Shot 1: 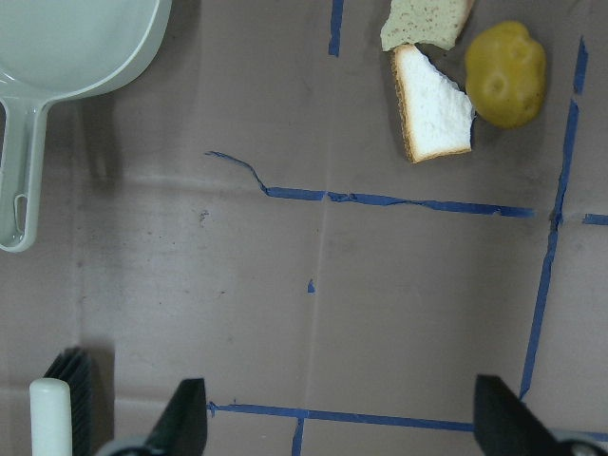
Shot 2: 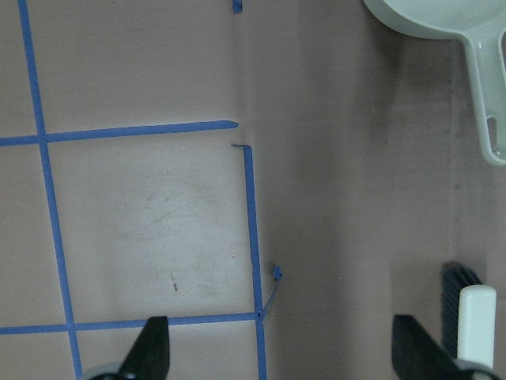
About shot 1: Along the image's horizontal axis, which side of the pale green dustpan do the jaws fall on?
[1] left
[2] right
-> 2
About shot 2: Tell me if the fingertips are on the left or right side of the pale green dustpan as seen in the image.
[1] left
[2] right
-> 1
